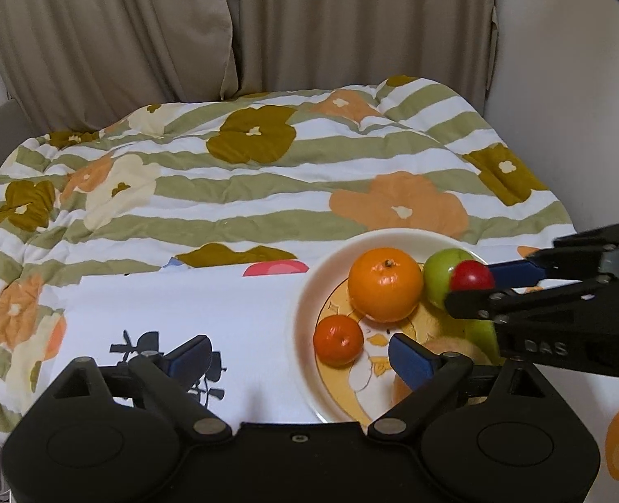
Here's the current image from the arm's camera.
**Question:** Tell me the depth offset from the spot at (146, 254) to the spot at (198, 75). In centimeters, please.
**Answer:** 34.8

**Question:** With the spot at (526, 195) as zero, what's the depth of the spot at (284, 99) in centimeters?
**Answer:** 41.1

**Question:** Checking: how far is the spot at (239, 142) from my camera right now in centimeters?
**Answer:** 79.3

**Question:** The spot at (501, 194) or the spot at (349, 260), farther from camera?
**Answer:** spot at (501, 194)

**Question:** Can you estimate how far the spot at (239, 142) is from the spot at (198, 75) in centimeters?
**Answer:** 42.3

**Question:** Can you estimate how far the spot at (526, 195) is from the spot at (146, 254) in centimeters?
**Answer:** 88.2

